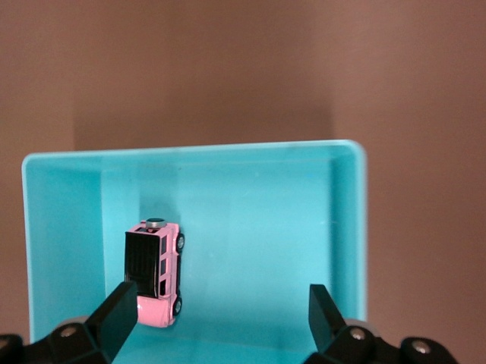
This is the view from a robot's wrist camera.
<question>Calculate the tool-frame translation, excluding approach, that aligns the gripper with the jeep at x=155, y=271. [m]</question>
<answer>0.079 left; 0.047 down</answer>
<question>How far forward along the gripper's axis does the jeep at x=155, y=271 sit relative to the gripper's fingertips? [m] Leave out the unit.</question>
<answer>0.132</answer>
